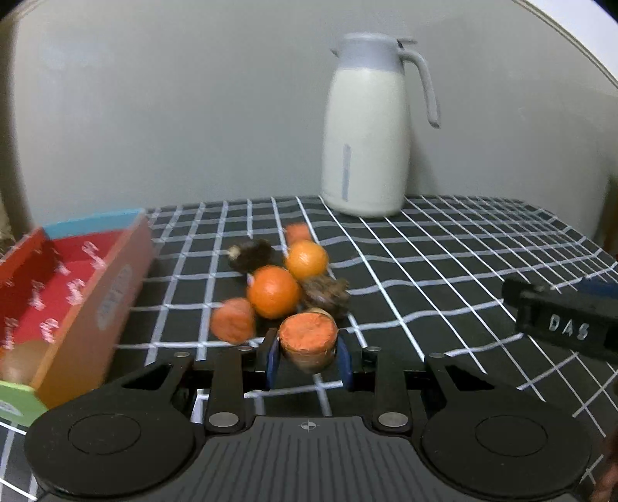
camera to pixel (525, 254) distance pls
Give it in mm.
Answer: The camera is 318 mm from pixel (525, 254).
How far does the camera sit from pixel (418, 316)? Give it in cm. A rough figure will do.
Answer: 22 cm.
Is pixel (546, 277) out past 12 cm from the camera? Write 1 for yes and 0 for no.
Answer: 1
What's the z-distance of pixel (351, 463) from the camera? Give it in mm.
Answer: Looks like 46 mm.
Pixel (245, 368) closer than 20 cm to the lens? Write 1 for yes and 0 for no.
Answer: 1
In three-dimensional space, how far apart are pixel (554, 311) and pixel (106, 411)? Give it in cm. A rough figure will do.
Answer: About 17 cm, straight-line.
